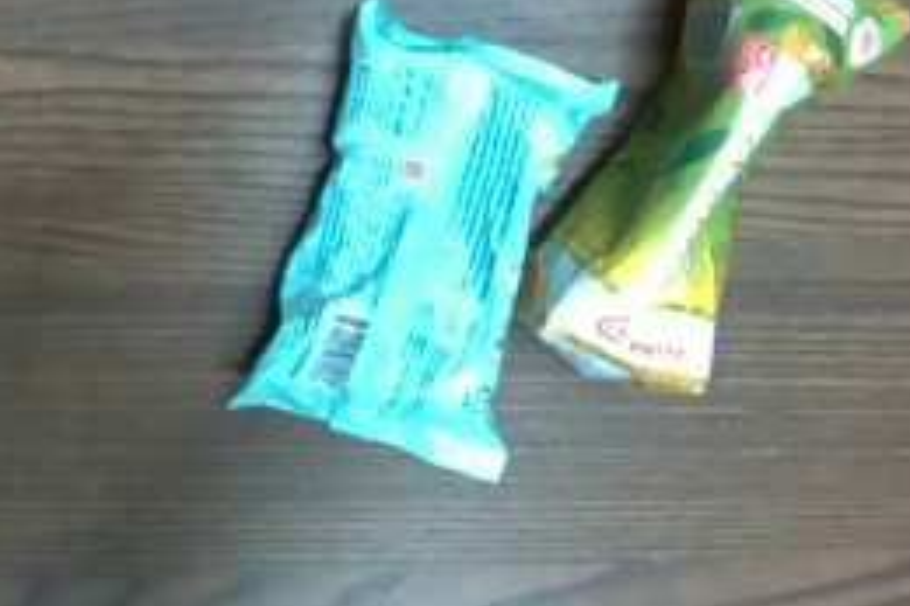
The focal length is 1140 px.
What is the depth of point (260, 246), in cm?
35.2
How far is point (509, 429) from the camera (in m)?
0.361
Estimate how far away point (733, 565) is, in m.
0.369
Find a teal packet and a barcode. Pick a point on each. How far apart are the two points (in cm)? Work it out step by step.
Teal packet: pixel (463, 117), depth ≈ 32.6 cm
Barcode: pixel (344, 338), depth ≈ 32.9 cm
Offset across the image ≈ 7.2 cm
Depth offset = 32.9 − 32.6 = 0.3 cm
Straight-line distance = √(offset across the image² + depth offset²) = √(7.2² + 0.3²) = 7.2 cm
